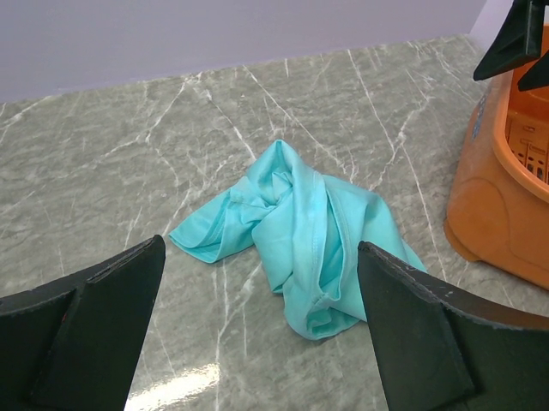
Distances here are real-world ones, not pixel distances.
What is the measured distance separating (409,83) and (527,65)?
8.45 inches

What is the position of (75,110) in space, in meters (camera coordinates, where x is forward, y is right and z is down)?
(0.555, -0.330, -0.162)

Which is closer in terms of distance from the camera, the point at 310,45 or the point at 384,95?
the point at 384,95

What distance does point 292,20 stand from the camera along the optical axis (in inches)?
25.15

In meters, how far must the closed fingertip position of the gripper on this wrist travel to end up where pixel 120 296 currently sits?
0.061

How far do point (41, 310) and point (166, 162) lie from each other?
457mm

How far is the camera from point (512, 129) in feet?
1.919

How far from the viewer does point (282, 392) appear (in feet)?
1.128

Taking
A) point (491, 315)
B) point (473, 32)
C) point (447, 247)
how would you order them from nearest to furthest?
1. point (491, 315)
2. point (447, 247)
3. point (473, 32)

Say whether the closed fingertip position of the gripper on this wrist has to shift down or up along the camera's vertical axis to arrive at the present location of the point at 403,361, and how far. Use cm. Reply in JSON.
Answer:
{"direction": "down", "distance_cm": 2.7}

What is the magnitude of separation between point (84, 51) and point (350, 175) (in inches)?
18.84

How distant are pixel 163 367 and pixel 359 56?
2.249 feet

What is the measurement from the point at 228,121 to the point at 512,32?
397mm

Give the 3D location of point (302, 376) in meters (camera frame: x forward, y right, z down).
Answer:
(0.354, 0.031, 0.179)

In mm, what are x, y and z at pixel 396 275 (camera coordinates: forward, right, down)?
(103, 38, 21)

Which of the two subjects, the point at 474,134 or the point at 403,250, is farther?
the point at 474,134

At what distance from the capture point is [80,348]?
0.086 m

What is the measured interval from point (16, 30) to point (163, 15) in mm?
213

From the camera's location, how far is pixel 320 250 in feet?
1.076

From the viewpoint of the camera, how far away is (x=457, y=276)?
435 mm

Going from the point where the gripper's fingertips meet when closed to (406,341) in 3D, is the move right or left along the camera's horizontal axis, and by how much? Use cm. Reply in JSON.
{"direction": "right", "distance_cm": 4.4}

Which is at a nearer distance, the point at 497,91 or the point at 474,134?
the point at 497,91

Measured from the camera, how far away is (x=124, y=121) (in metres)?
0.550

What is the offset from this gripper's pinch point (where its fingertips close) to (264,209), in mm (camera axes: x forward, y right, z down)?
(246, -4, -16)

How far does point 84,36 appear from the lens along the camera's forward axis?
1.737 ft

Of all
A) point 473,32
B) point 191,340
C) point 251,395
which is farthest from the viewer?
point 473,32

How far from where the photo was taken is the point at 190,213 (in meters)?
0.459
